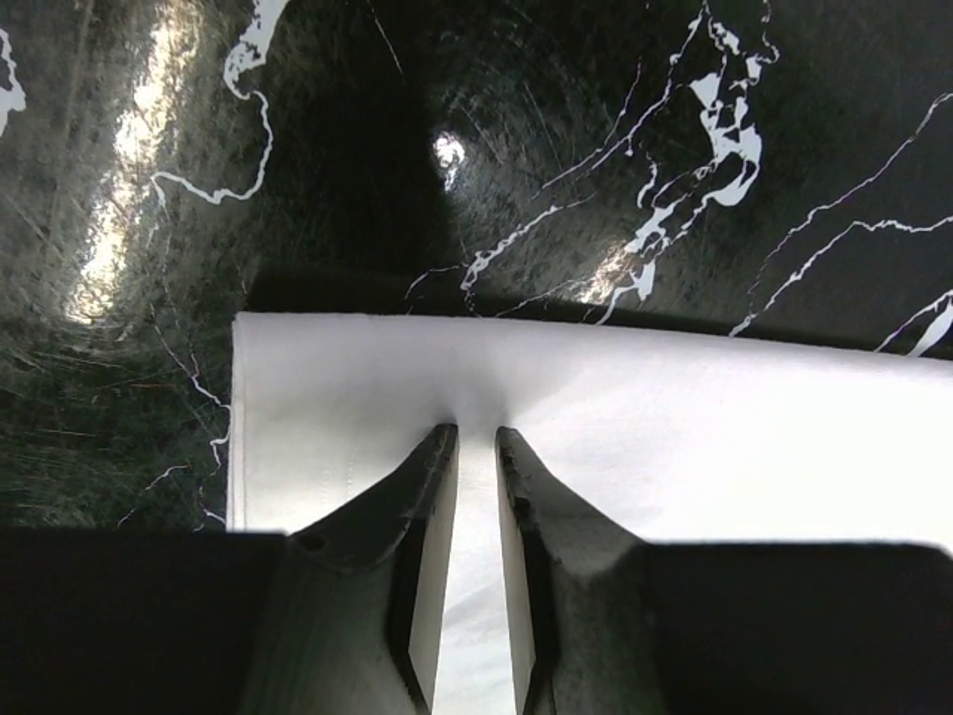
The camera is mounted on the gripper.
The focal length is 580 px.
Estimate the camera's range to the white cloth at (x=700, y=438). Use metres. 0.173 meters
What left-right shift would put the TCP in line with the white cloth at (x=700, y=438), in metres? 0.068 meters to the right
